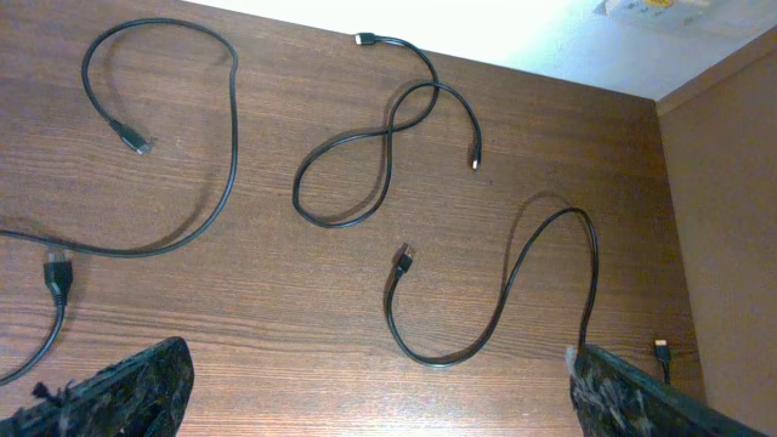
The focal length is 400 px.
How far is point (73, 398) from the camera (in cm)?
6.4
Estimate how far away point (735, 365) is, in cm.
51.6
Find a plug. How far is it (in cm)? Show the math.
Location: (57, 267)
Endpoints: (58, 249), (58, 305)
Size in the image = 305 - 249 = 56 px
Physical size ~ 5.6 cm
Depth = focal length * physical size / size in the image = 400 * 5.6 / 56 = 40.0 cm
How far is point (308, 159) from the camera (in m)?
0.48
